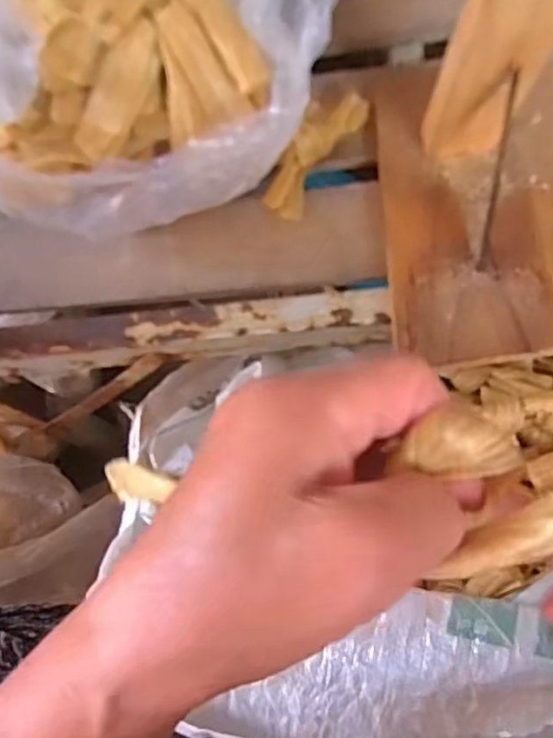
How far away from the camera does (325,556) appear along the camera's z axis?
0.465 feet

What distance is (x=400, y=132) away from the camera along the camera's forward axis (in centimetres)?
39.5

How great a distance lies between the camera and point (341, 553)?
142 millimetres

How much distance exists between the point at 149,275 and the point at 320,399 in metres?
0.275

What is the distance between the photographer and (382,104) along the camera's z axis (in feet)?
1.319

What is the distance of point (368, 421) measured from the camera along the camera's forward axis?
0.167 meters

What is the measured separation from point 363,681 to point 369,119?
31.2cm

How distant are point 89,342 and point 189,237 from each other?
3.39 inches

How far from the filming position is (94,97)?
0.375m

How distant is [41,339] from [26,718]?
27.8 centimetres

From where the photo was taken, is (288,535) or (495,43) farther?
(495,43)

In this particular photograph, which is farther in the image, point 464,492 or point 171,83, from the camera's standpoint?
point 171,83

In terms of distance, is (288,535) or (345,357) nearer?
(288,535)

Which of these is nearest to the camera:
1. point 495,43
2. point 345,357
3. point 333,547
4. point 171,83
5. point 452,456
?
point 333,547

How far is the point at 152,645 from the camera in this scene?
145 millimetres

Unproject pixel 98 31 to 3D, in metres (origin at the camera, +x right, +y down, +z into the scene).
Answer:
(-0.093, -0.174, 0.373)

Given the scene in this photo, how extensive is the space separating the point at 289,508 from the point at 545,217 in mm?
289

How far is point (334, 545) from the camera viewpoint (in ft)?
0.468

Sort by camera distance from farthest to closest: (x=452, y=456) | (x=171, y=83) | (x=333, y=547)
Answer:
(x=171, y=83), (x=452, y=456), (x=333, y=547)

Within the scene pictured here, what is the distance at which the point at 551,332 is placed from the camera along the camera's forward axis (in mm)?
355

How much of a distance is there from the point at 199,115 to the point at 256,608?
0.988 ft

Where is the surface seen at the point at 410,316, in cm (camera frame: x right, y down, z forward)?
(7.3, -2.6, 36.7)

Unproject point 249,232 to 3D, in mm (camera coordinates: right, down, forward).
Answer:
(-15, -78, 402)
